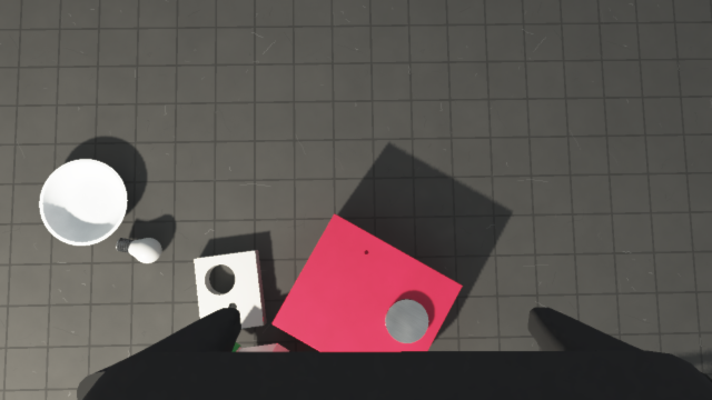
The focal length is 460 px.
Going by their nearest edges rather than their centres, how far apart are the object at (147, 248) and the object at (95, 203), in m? 0.008
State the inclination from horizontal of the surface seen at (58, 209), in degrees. 40
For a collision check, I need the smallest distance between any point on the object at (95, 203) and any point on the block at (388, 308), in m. 0.184
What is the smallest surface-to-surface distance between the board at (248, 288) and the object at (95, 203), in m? 0.081
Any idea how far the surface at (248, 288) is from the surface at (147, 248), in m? 0.107
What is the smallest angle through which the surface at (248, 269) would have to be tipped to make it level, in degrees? 0
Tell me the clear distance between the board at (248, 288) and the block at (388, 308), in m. 0.015
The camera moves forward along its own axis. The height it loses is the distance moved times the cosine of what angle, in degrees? 5
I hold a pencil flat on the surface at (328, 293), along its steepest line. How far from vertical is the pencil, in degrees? 90
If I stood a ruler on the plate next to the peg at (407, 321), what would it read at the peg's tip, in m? 0.006
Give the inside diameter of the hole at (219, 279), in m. 0.031
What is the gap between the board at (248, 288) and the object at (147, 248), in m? 0.035
